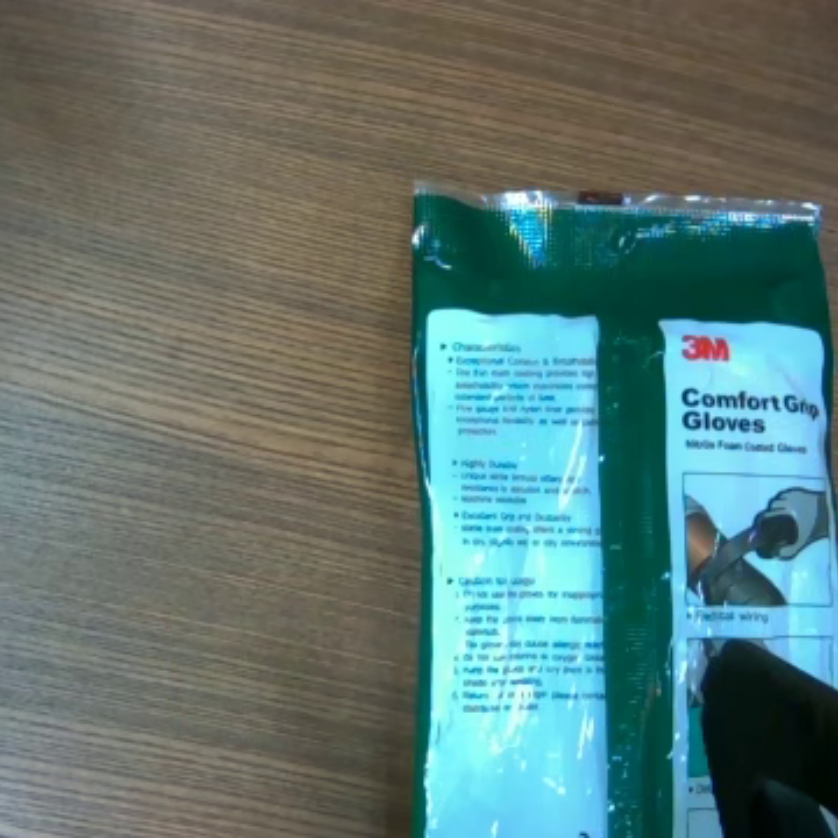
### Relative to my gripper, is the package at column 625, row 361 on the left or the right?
Right

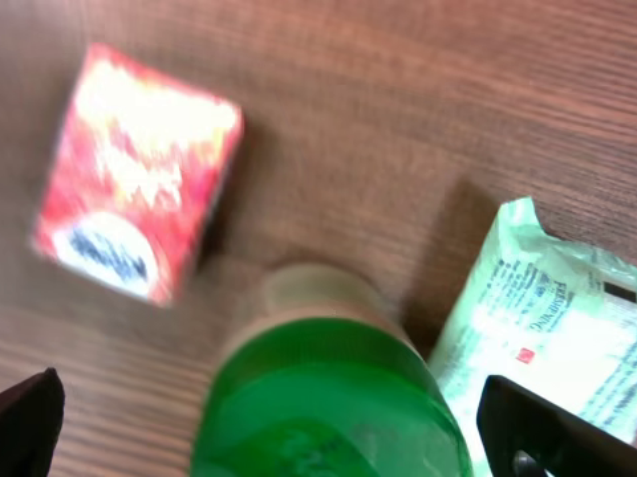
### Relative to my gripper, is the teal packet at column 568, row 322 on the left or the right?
Right

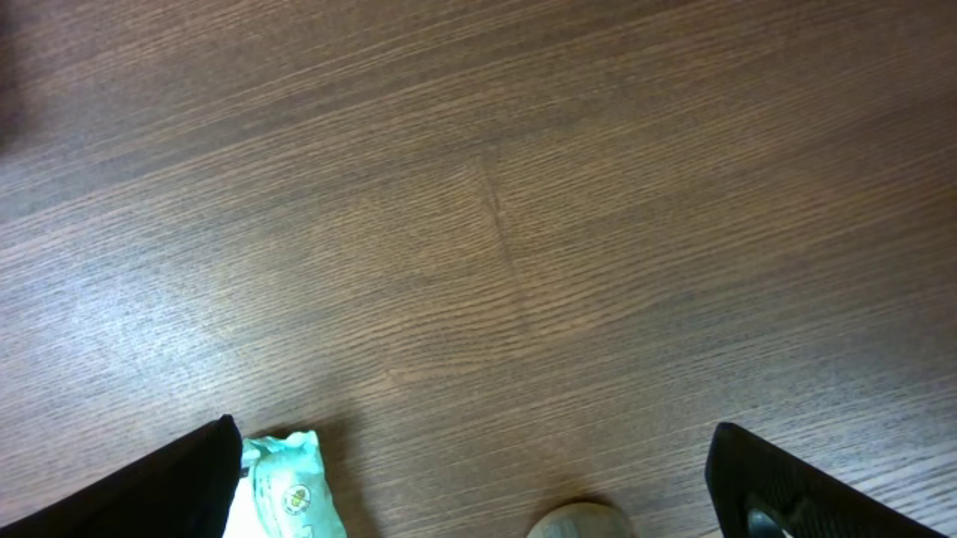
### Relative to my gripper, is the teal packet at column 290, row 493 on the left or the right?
Left

